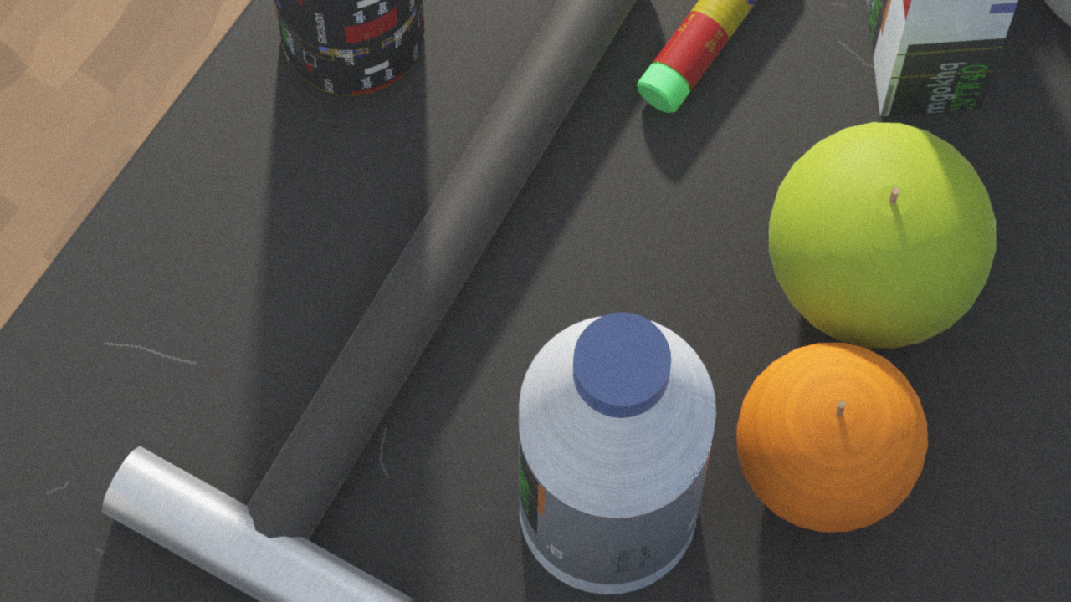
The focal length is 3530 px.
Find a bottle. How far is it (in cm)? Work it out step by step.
Position in the image: (613, 452)
Edge pixels: (518, 441), (707, 464)
Span in the image = √((707 − 518)² + (464 − 441)²) = 190 px
Physical span ≈ 6.1 cm
Distance = focal length × physical span / span in the image = 3530 × 6.1 / 190 = 113.3 cm
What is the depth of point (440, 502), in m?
1.25
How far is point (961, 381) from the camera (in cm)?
126.0
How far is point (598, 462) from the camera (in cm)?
110.6
